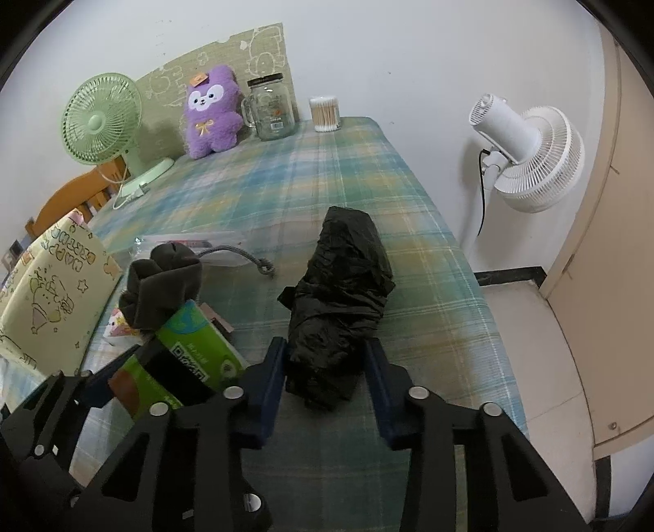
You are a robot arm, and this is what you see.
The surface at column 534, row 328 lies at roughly 81 cm from the camera.
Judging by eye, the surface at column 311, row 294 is 12 cm from the camera.
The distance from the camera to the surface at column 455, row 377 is 11 cm.
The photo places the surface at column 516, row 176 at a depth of 39 cm.
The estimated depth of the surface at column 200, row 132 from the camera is 43 cm.
